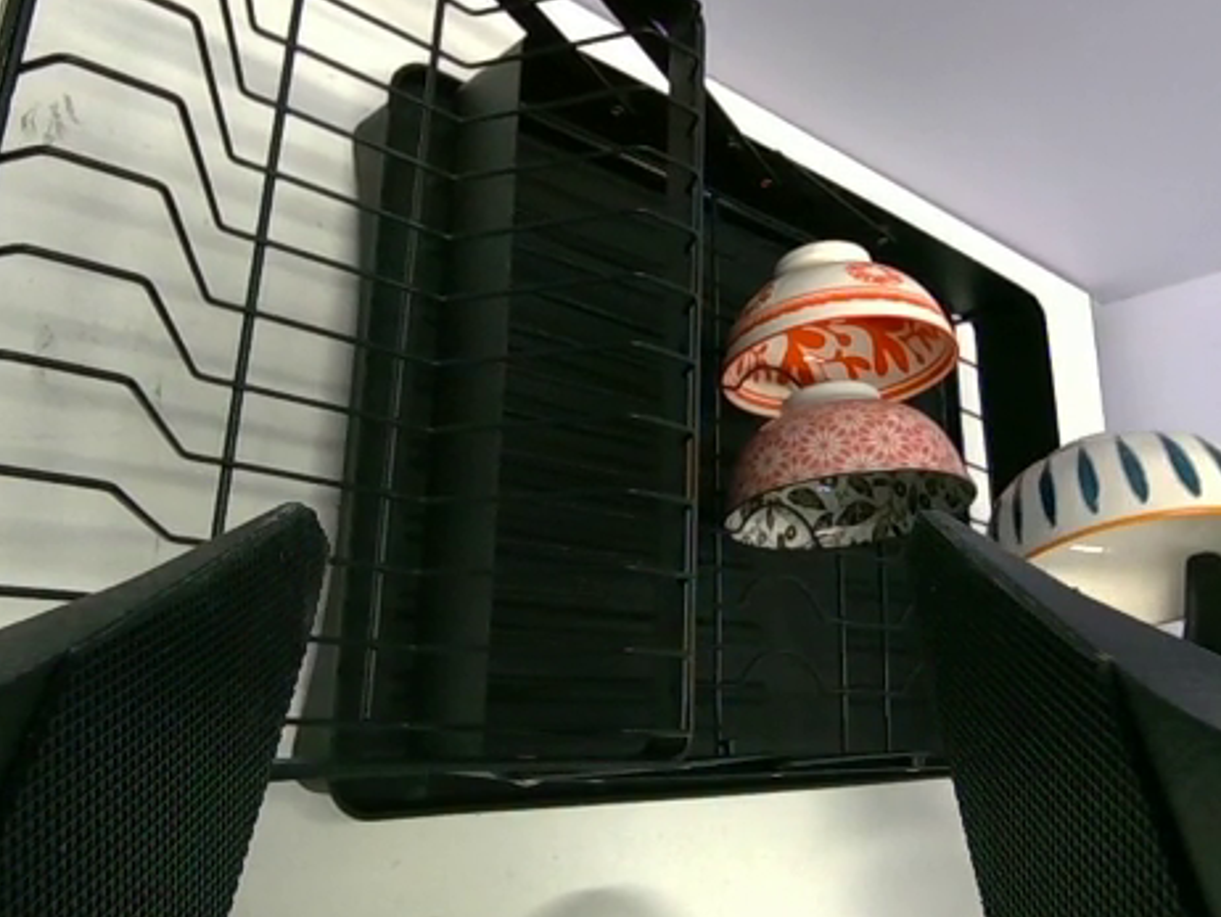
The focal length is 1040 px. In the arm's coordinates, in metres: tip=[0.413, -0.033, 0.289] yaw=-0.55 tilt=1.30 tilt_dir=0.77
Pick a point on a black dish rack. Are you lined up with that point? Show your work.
Black dish rack: at (323, 225)
Going straight down, the gripper lands at: (74, 645)
Offset right in the picture ≈ 0.066 m
Offset up in the picture ≈ 0.181 m
Picture right, in the arm's axes = (cos(yaw), sin(yaw)) = (cos(-0.55), sin(-0.55)) = (0.853, -0.523)
Picture up, in the arm's axes = (-sin(yaw), cos(yaw)) = (0.523, 0.853)
Move = offset right × picture right + offset up × picture up = 0.066 × (0.853, -0.523) + 0.181 × (0.523, 0.853) = (0.151, 0.120) m
Goal = tip + move = (0.413, -0.033) + (0.151, 0.120) = (0.564, 0.087) m
Distance to move = √(0.151² + 0.120²) = 0.193 m
Lined up (within 0.02 m)? 0.193 ≥ 0.02, so no
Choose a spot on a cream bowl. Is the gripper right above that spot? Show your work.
Cream bowl: at (1111, 511)
Going straight down, the gripper lands at: (74, 645)
Offset right in the picture ≈ 0.267 m
Offset up in the picture ≈ 0.052 m
Picture right, in the arm's axes = (cos(yaw), sin(yaw)) = (cos(-0.55), sin(-0.55)) = (0.853, -0.523)
Picture up, in the arm's axes = (-sin(yaw), cos(yaw)) = (0.523, 0.853)
Move = offset right × picture right + offset up × picture up = 0.267 × (0.853, -0.523) + 0.052 × (0.523, 0.853) = (0.255, -0.095) m
Goal = tip + move = (0.413, -0.033) + (0.255, -0.095) = (0.668, -0.128) m
Distance to move = √(0.255² + (-0.095)²) = 0.272 m
Lined up (within 0.02 m)? 0.272 ≥ 0.02, so no
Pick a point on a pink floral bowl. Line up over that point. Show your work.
Pink floral bowl: at (847, 466)
Going straight down, the gripper lands at: (74, 645)
Offset right in the picture ≈ 0.243 m
Offset up in the picture ≈ 0.082 m
Picture right, in the arm's axes = (cos(yaw), sin(yaw)) = (cos(-0.55), sin(-0.55)) = (0.853, -0.523)
Picture up, in the arm's axes = (-sin(yaw), cos(yaw)) = (0.523, 0.853)
Move = offset right × picture right + offset up × picture up = 0.243 × (0.853, -0.523) + 0.082 × (0.523, 0.853) = (0.250, -0.057) m
Goal = tip + move = (0.413, -0.033) + (0.250, -0.057) = (0.663, -0.090) m
Distance to move = √(0.250² + (-0.057)²) = 0.256 m
Lined up before the move (within 0.02 m)? 0.256 ≥ 0.02, so no
